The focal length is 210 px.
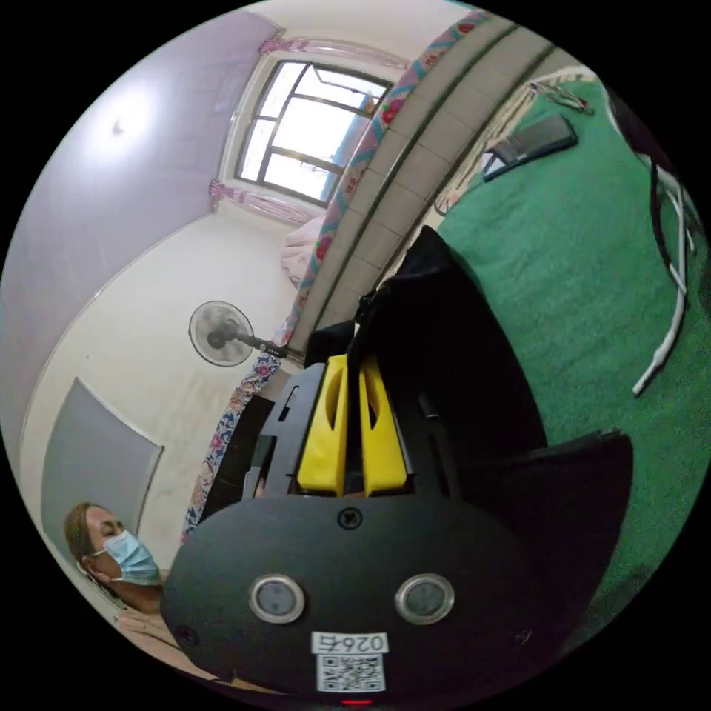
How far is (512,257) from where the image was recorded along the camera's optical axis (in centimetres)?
20.7

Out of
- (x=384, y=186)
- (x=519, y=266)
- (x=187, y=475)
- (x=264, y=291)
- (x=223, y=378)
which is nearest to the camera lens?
(x=519, y=266)

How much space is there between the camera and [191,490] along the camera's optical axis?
1.32 m

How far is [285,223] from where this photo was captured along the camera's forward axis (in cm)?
313.3

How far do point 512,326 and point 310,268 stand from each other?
4.978 ft

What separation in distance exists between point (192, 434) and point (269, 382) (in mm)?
944

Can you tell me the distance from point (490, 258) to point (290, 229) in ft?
12.92

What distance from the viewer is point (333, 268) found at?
4.739 feet

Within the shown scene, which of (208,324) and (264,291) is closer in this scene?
(208,324)

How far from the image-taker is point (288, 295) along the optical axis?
2.75m

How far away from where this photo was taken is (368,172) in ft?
2.97

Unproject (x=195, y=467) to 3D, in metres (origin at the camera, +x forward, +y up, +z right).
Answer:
(1.434, -0.984, -1.499)

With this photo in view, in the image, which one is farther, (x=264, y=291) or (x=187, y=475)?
(x=264, y=291)

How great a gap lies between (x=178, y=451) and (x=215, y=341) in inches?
44.23

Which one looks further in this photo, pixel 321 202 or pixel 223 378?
pixel 321 202

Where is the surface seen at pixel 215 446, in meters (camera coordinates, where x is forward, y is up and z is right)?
(1.489, -0.752, -1.252)

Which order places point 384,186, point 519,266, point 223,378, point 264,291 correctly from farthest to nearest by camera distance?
point 264,291 > point 223,378 > point 384,186 > point 519,266

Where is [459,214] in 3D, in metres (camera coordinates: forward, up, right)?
(0.360, 0.319, 0.221)

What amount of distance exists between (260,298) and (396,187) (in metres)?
2.21

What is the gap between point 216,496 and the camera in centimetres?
130.4

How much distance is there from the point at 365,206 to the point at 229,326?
1.36 meters

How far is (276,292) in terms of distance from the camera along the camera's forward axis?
269.4 cm

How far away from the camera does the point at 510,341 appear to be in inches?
7.26
